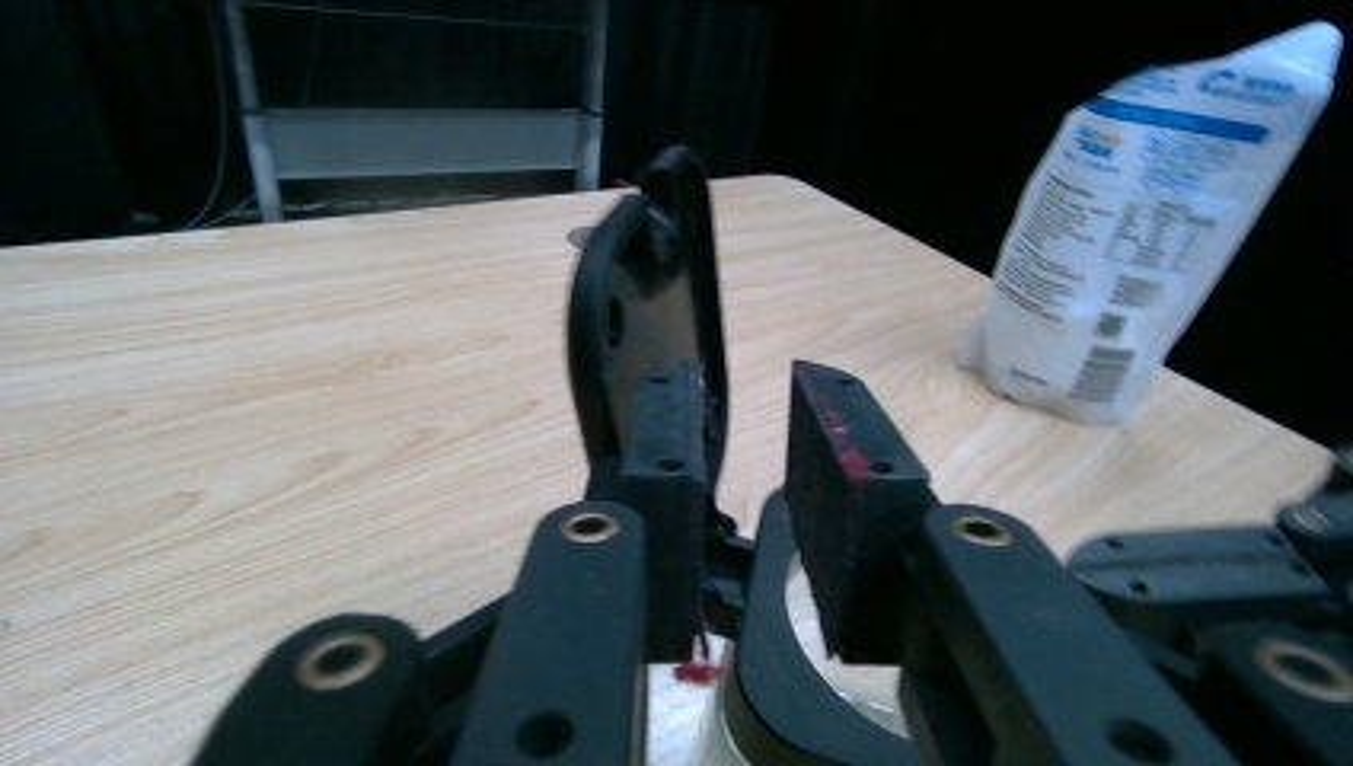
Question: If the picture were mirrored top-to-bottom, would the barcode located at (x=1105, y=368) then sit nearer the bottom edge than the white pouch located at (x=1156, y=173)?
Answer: no

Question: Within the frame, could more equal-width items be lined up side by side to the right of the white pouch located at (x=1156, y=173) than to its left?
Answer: no

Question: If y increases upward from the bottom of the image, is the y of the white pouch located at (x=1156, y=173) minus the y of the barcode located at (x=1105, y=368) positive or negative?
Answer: positive

